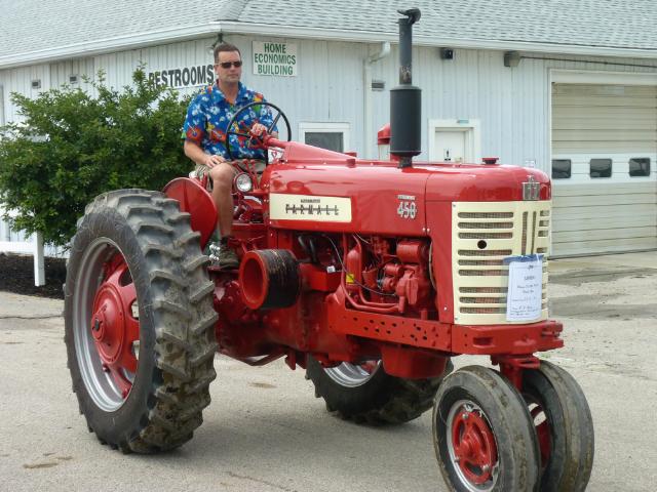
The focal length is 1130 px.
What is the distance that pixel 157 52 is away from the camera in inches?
593

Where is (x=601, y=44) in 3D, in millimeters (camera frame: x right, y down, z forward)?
(4220, -3123, 17500)

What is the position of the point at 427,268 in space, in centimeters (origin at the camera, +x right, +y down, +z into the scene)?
(49, 11, 555)

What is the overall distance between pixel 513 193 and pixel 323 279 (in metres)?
1.37

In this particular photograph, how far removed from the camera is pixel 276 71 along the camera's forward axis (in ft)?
46.9

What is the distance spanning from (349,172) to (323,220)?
304mm

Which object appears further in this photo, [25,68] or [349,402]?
[25,68]

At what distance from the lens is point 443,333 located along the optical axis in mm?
5340

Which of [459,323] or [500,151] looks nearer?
[459,323]

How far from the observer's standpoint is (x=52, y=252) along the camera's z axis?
1727cm

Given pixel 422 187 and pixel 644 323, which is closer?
pixel 422 187

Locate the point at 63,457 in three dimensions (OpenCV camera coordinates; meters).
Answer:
(-1.48, 1.19, 6.32)

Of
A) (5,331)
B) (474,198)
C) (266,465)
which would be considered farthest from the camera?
(5,331)

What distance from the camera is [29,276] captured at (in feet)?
48.7

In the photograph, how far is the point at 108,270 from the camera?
6902mm

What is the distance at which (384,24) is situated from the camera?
50.4 ft

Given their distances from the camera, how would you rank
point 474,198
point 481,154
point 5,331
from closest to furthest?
1. point 474,198
2. point 5,331
3. point 481,154

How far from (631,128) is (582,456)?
47.5 ft

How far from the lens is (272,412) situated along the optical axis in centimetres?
748

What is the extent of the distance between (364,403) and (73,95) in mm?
7430

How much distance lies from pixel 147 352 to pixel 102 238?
2.91ft

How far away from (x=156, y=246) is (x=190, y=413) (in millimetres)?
915

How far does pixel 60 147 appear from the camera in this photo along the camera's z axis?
12.9 meters
